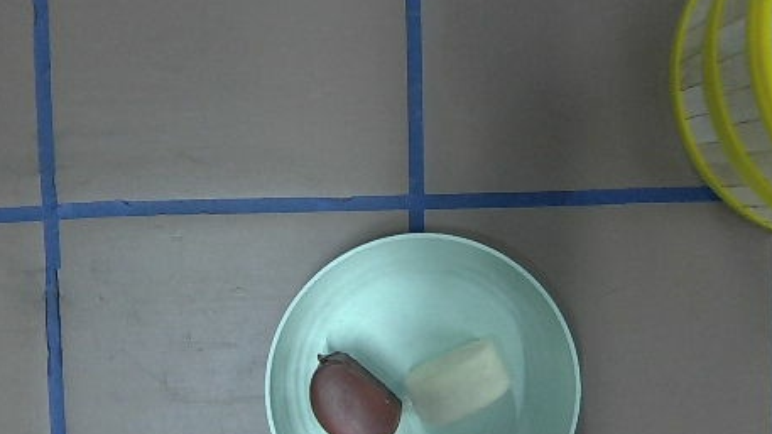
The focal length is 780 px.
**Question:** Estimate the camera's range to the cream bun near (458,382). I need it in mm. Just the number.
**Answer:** 480

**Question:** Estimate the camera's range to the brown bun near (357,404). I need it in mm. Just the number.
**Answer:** 480

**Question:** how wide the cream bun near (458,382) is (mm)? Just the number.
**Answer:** 41

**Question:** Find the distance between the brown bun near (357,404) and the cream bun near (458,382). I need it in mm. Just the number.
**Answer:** 64

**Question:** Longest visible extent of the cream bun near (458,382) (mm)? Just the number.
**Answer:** 61

